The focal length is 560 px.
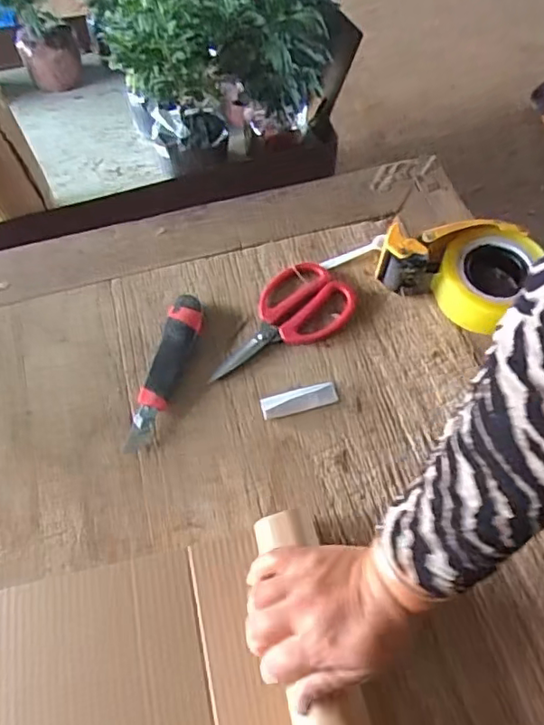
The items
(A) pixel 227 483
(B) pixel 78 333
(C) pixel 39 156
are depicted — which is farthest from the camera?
(C) pixel 39 156

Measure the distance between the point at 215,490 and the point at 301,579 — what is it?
14.1 centimetres

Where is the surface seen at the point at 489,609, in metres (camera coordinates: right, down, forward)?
(0.188, 0.213, 0.487)

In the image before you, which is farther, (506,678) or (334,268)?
(334,268)

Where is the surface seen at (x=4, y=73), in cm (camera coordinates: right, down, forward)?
(-52.4, -56.5, 110.3)

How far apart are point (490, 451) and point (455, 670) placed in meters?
0.233

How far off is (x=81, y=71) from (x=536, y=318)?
3.690ft

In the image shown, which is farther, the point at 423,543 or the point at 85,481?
the point at 85,481

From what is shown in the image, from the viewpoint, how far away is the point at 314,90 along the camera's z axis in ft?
3.170

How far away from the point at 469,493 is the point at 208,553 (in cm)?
25.8

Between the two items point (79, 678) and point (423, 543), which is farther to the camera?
point (79, 678)

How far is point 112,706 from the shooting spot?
0.460 meters

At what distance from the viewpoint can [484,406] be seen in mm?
344

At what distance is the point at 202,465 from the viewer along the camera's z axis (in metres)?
0.555

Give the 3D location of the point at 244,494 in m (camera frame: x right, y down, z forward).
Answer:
(-0.026, 0.126, 0.537)

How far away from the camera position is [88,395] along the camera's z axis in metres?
0.592

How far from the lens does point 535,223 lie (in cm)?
159.7

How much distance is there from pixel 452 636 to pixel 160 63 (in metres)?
0.796

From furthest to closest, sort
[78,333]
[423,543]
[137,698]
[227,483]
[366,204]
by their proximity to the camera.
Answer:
[366,204] → [78,333] → [227,483] → [137,698] → [423,543]

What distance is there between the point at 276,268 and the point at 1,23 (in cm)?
79.6

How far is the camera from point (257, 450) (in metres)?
0.560

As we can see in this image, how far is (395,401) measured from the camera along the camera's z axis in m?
0.588

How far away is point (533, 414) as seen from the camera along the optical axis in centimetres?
32.1
